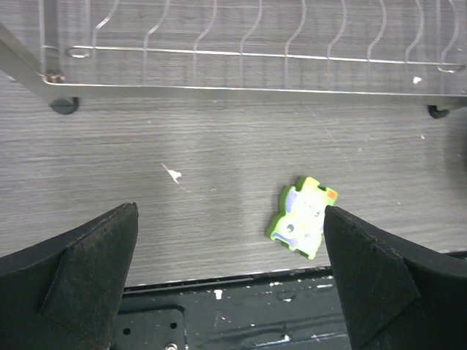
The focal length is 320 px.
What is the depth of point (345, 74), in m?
0.325
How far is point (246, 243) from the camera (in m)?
0.303
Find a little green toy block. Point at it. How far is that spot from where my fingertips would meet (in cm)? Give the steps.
Where the fingertips would meet: at (229, 214), depth ≈ 14.9 cm
Little green toy block: at (295, 227), depth ≈ 29.3 cm
Ahead = object depth - fingertip depth = 29.3 - 14.9 = 14.4 cm
Right of the fingertips ≈ 5.9 cm
Down from the fingertips ≈ 2.9 cm
Total distance = √(ahead² + right² + down²) = √(14.4² + 5.9² + 2.9²) = 15.8 cm
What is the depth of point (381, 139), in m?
0.332
